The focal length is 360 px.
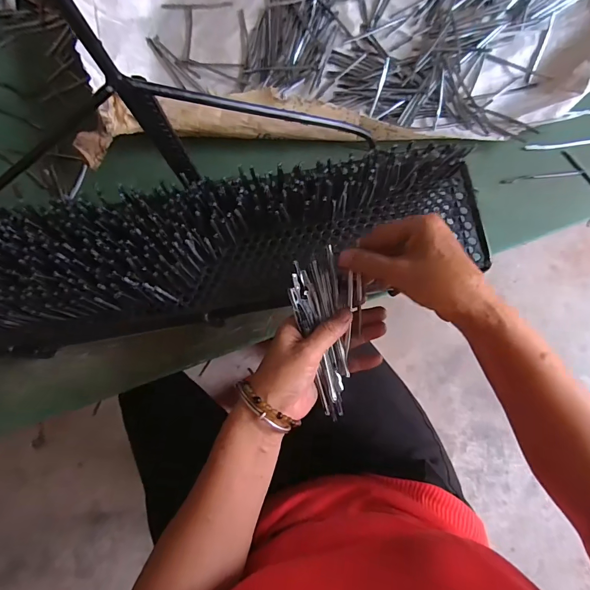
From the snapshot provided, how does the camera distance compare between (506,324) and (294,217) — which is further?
(294,217)

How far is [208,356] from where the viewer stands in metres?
0.455

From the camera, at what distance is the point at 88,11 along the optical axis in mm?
493

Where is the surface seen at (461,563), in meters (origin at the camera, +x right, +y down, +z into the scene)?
(0.112, 0.181, 0.244)

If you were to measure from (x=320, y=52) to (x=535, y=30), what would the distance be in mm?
300

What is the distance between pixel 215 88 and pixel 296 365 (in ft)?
1.410

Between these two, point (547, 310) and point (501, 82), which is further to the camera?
point (547, 310)

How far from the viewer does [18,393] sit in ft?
1.515

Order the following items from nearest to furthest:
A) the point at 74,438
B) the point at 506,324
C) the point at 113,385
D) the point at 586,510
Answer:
the point at 506,324, the point at 586,510, the point at 113,385, the point at 74,438

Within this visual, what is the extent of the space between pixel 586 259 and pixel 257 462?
122.7 centimetres

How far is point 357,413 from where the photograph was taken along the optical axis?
0.463m

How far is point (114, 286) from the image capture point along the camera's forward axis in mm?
344

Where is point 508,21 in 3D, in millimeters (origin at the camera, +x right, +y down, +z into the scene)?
(304, -389, 516)

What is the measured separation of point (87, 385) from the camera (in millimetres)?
475

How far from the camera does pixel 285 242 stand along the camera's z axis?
15.51 inches

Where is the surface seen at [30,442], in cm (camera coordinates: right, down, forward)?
(-74.5, 41.7, 102.4)

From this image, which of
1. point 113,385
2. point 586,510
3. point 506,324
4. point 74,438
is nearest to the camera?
point 506,324

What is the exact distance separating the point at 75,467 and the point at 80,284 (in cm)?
94.8

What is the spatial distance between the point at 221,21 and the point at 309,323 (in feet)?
1.627

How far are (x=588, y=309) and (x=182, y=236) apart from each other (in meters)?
1.202

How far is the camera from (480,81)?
1.642 ft

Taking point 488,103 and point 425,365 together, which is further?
point 425,365

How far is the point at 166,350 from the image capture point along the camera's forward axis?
474 mm
